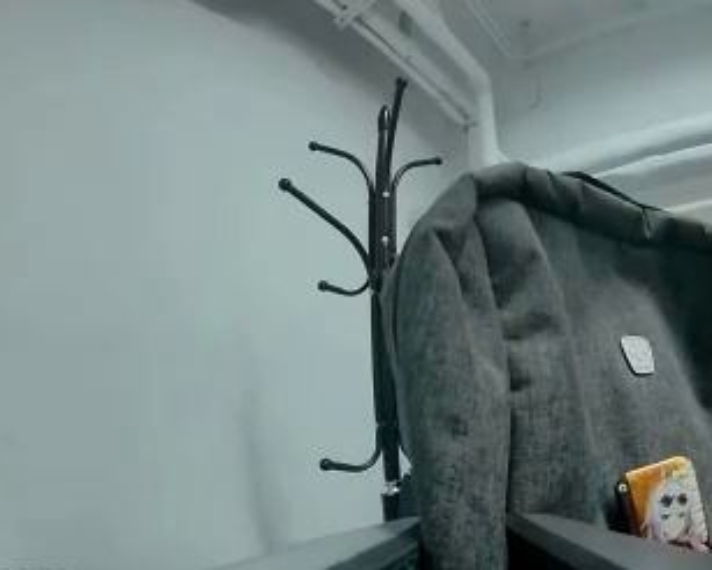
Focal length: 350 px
Input: How far into the scene is the surface at (233, 330), counting from the camera? Tell me briefly.
Output: Roughly 1.19 meters from the viewpoint.
Input: How far into the scene is the surface at (374, 237), counting from the camera? Tell me briefly.
Output: Roughly 0.67 meters from the viewpoint.
Input: How far into the scene is the surface at (300, 383), counting from the camera? Tell me briefly.
Output: Roughly 1.29 meters from the viewpoint.
Input: How far into the scene is the surface at (349, 130), counting from the camera? Tell me briefly.
Output: Roughly 1.70 meters from the viewpoint.
